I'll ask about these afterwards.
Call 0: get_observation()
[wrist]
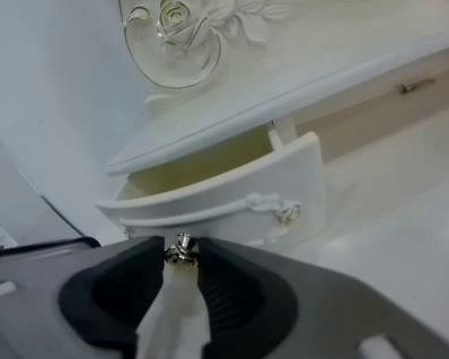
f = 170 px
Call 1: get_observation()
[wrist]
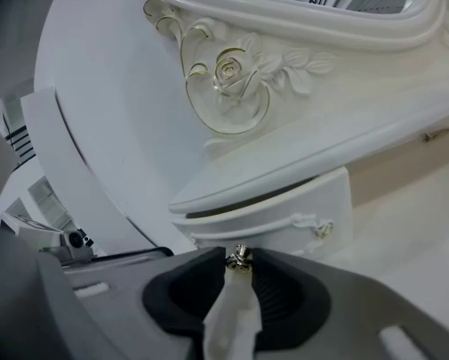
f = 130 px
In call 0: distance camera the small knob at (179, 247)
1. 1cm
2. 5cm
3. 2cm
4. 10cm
4. 10cm
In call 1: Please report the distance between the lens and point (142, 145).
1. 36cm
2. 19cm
1. 36cm
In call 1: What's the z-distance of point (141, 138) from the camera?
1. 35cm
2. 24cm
1. 35cm
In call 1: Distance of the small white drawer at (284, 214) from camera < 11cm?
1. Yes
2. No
1. Yes
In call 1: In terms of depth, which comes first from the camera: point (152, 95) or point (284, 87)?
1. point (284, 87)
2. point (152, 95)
1. point (284, 87)
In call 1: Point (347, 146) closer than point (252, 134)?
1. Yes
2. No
1. Yes
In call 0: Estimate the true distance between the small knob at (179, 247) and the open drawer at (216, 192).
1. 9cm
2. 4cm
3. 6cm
2. 4cm
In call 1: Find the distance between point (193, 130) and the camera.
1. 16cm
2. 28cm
2. 28cm
